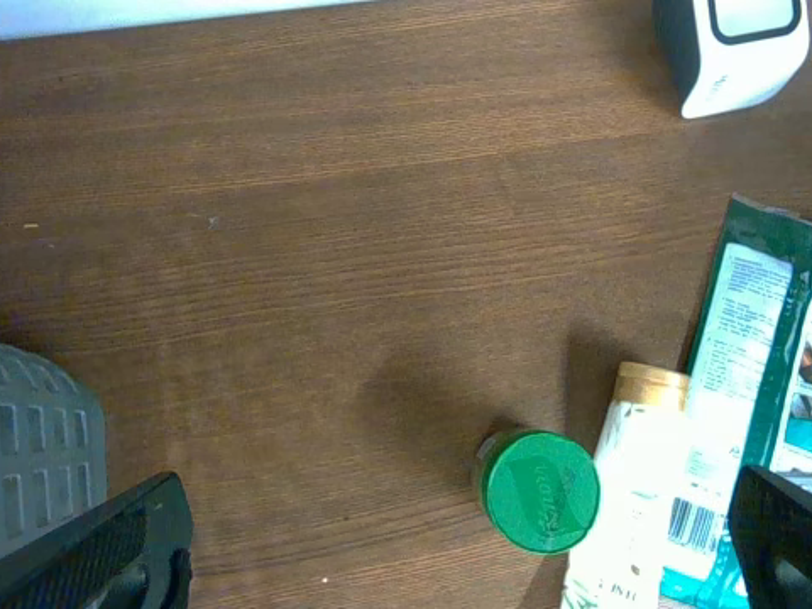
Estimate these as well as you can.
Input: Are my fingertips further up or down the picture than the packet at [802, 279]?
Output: Down
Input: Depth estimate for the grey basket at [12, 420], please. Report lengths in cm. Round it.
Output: 26 centimeters
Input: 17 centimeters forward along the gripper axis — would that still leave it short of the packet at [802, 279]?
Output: Yes
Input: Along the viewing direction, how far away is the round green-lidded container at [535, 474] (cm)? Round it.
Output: 31 centimeters
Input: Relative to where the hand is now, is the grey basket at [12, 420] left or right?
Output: Left
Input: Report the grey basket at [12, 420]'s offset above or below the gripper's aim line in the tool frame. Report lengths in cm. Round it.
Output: 9 centimeters down
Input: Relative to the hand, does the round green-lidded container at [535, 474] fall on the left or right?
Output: Right
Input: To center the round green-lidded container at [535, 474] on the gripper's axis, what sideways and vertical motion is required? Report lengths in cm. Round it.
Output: 4 centimeters to the right; 15 centimeters down
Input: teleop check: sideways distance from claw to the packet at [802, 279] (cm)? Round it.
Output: 26 centimeters to the right
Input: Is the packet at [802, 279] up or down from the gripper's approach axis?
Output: Down
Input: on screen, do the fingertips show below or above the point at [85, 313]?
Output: Below
